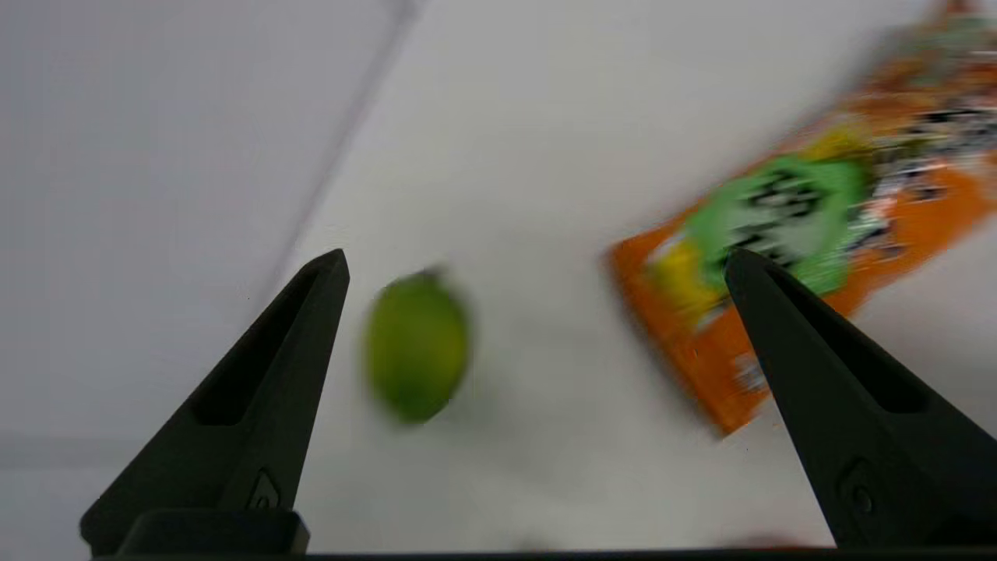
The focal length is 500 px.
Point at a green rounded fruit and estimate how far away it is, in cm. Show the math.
Location: (417, 344)
Opposite edges: (416, 273), (416, 422)
Span in the image = 422 − 273 = 149 px
Physical span ≈ 8.5 cm
Depth = focal length × physical span ÷ span in the image = 500 × 8.5 ÷ 149 = 28.5 cm
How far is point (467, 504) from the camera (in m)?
0.284
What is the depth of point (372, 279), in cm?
36.0
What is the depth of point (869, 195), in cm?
21.2
